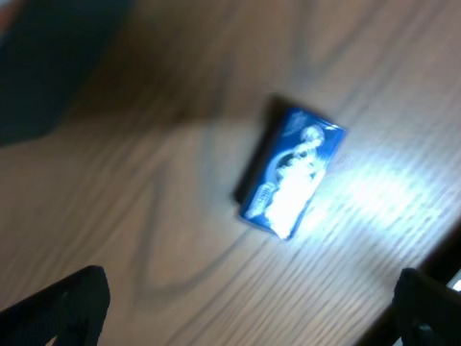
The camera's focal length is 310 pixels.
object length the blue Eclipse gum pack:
7.5 centimetres
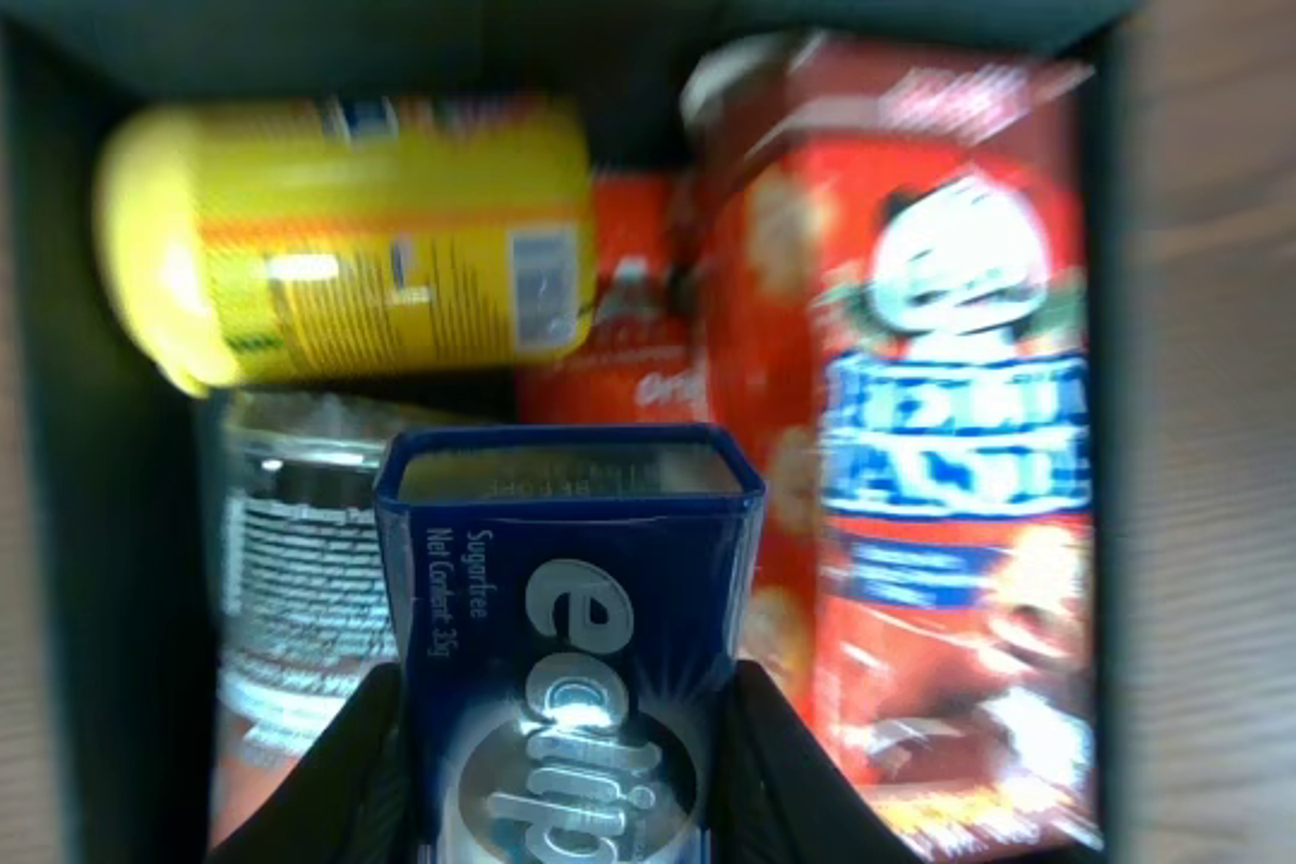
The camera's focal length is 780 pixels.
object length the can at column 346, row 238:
9.1 centimetres
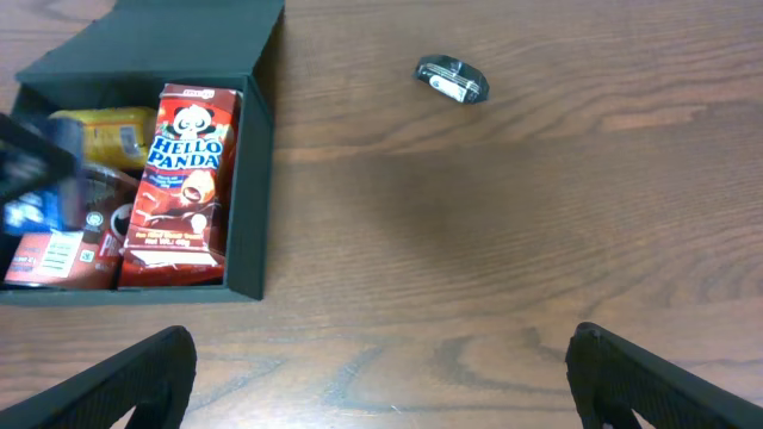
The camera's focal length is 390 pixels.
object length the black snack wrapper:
8.0 centimetres
